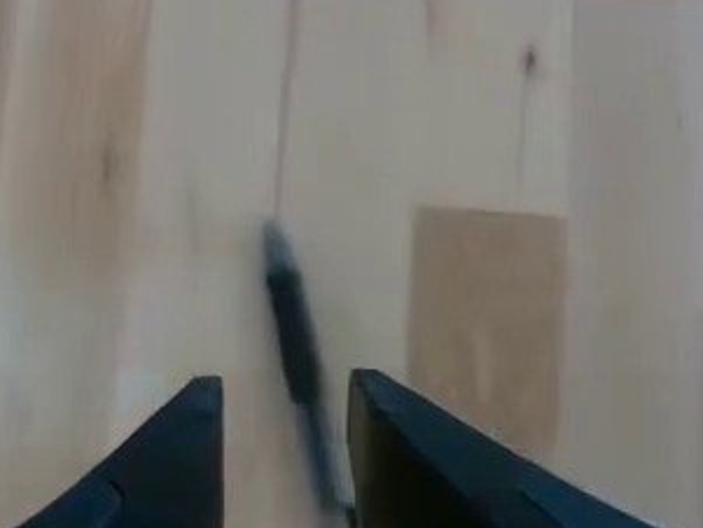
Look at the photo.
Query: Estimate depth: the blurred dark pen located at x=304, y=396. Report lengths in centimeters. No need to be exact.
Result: approximately 23 cm
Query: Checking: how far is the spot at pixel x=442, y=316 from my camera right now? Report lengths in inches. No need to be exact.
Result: approximately 10 in
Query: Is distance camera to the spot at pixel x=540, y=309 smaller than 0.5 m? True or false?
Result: true
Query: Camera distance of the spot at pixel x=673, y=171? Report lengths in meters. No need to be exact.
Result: approximately 0.26 m
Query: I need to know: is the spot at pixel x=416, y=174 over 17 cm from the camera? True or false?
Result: true
